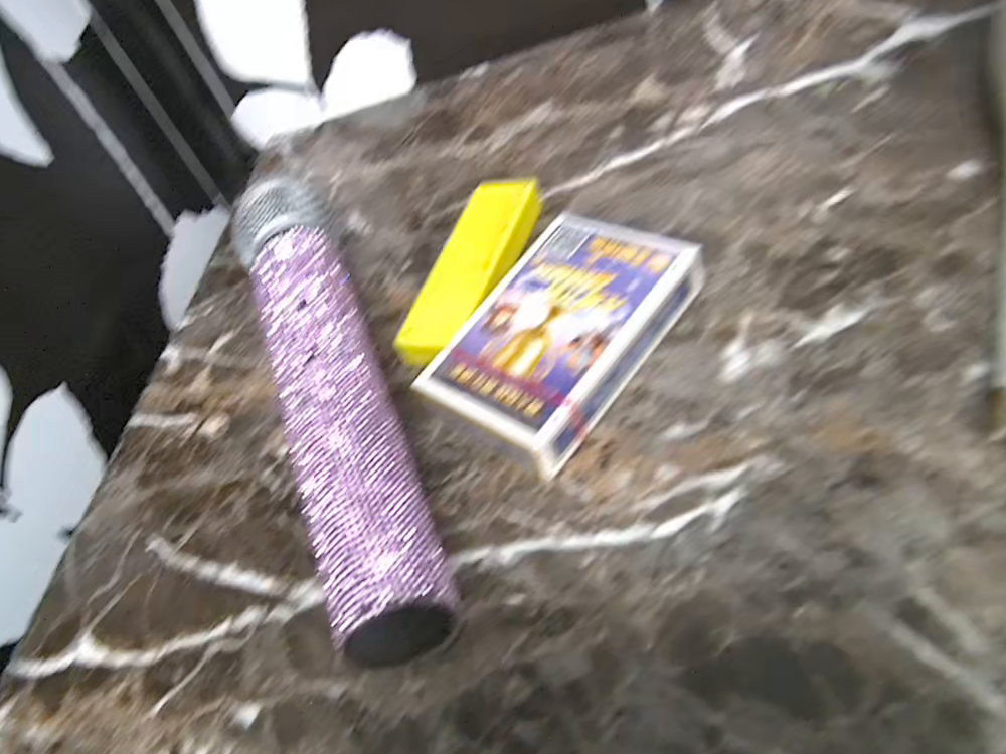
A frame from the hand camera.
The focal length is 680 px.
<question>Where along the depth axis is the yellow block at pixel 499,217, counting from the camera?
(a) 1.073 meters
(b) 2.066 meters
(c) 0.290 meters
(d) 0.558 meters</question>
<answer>c</answer>
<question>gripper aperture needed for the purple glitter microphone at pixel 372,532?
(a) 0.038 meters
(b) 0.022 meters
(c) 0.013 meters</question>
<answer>a</answer>
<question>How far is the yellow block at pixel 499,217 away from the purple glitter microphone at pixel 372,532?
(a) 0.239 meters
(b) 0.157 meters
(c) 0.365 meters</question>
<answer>b</answer>
